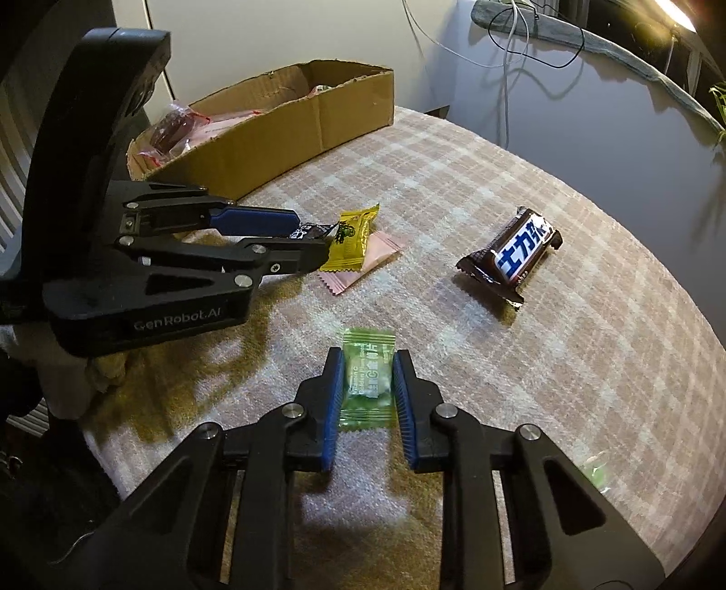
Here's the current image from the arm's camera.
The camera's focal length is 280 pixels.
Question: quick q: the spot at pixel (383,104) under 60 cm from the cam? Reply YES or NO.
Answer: YES

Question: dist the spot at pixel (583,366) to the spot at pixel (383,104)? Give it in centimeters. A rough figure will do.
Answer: Around 28 cm, point to point.

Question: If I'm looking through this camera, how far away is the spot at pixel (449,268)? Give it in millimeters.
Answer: About 157 mm.

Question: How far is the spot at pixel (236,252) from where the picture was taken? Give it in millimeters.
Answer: The spot at pixel (236,252) sits about 111 mm away.

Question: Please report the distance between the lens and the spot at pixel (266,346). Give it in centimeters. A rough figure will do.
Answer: It's 13 cm away.

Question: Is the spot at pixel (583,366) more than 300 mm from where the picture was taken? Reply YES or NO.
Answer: NO

